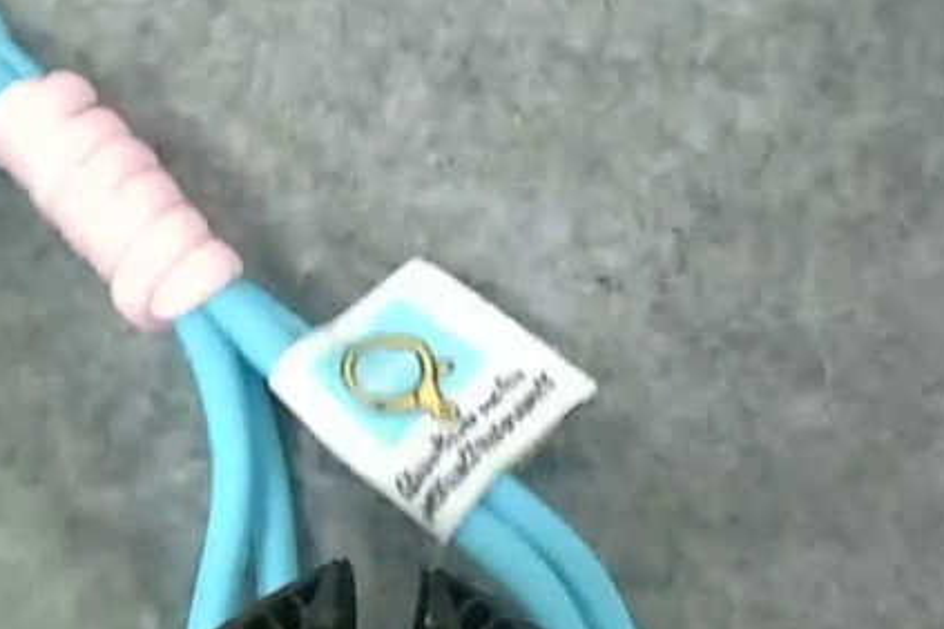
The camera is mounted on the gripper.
Input: If each object's y is its pixel distance from the top edge of the image, which is farther from zero, the white tag at pixel 425,384 or the pink ribbed grip?
Output: The white tag
Input: Scanning the picture left to right like English text, which would you reach first, the pink ribbed grip or the white tag at pixel 425,384?
Output: The pink ribbed grip
Input: Excluding the object nearer the right edge of the view, which one remains, the pink ribbed grip or the white tag at pixel 425,384?
Output: The pink ribbed grip
Input: Calling sorted(objects, key=lambda o: o.y) on pixel coordinates with y pointing down, which is last, the pink ribbed grip or the white tag at pixel 425,384?
Output: The white tag
